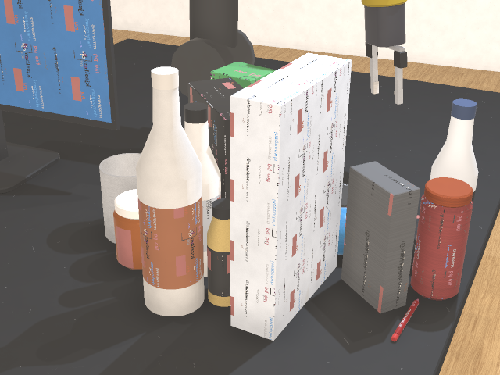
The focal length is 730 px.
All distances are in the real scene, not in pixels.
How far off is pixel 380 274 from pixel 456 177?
166 millimetres

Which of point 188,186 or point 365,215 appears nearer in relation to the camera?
point 188,186

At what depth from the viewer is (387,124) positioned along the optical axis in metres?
1.487

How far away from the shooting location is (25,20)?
112.2 cm

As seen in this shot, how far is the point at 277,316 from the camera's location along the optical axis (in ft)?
2.790

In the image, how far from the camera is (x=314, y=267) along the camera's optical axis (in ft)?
3.033

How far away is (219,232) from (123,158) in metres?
0.266

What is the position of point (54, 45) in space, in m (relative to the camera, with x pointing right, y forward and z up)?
(-0.300, 1.121, 0.218)

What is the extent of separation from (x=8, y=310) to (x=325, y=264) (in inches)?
15.94

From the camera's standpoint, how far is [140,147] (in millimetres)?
1370

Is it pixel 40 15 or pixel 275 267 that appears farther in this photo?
pixel 40 15

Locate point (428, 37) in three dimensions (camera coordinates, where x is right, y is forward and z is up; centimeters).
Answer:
(100.4, 411.0, 84.6)

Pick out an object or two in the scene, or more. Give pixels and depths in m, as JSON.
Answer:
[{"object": "box", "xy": [286, 189], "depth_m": 0.788}]

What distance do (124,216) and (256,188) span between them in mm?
246

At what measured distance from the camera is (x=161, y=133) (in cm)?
81.4

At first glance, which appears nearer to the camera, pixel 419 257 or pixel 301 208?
pixel 301 208

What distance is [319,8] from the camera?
426.4cm

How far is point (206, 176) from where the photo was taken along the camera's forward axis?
0.918m
